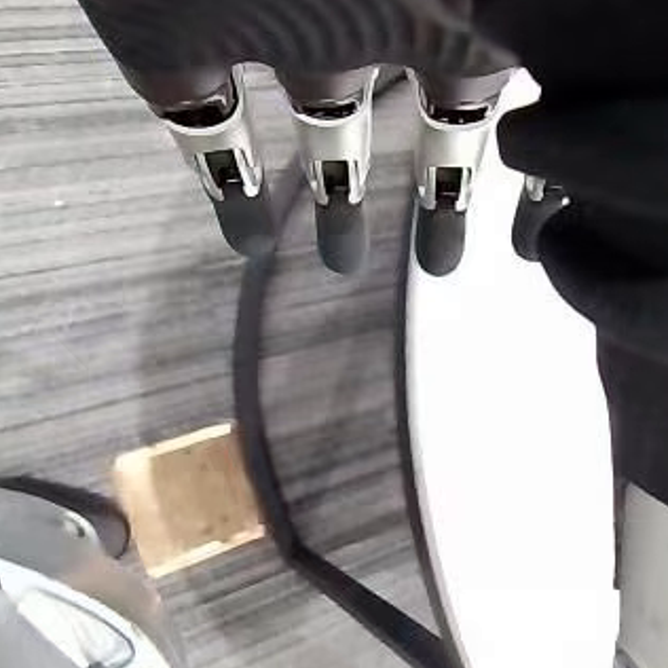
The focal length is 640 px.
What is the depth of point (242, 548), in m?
0.599
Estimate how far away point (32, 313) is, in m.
0.525
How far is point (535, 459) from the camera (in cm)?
28.1
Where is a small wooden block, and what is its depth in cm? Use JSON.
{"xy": [193, 493], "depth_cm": 57.9}
